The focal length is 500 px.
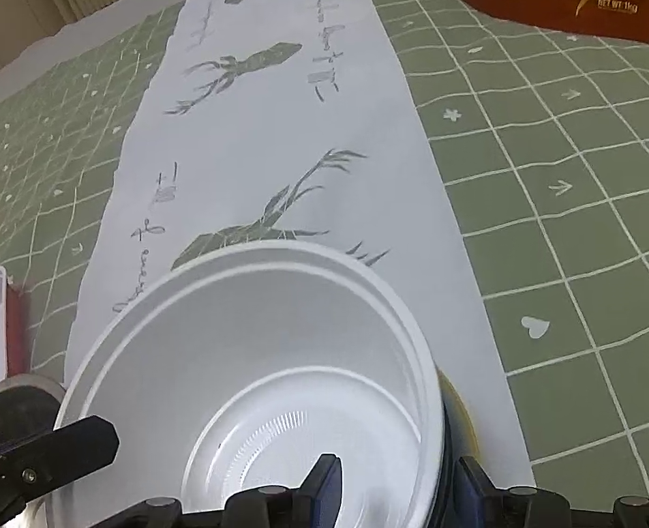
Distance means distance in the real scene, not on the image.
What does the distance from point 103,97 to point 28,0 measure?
1.755 m

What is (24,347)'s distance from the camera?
1.239 feet

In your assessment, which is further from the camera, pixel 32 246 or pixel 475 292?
pixel 32 246

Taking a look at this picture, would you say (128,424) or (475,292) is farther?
(475,292)

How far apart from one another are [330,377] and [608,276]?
0.175m

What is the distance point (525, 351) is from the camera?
0.239m

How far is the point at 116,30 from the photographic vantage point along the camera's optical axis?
35.96 inches

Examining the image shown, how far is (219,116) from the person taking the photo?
489 mm

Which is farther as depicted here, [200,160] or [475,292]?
[200,160]

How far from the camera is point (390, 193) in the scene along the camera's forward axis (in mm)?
339

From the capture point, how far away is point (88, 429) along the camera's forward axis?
0.160 metres

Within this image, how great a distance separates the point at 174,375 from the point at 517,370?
0.161 metres

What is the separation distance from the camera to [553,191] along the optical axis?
0.299 metres

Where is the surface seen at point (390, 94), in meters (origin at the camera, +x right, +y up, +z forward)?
(0.053, 0.146, 0.416)

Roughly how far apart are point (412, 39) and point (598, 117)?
21.8cm

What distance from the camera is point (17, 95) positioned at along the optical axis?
915mm

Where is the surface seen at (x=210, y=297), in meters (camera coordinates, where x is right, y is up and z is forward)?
(-0.041, -0.011, 0.178)

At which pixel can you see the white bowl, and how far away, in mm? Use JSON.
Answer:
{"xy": [278, 392], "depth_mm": 179}
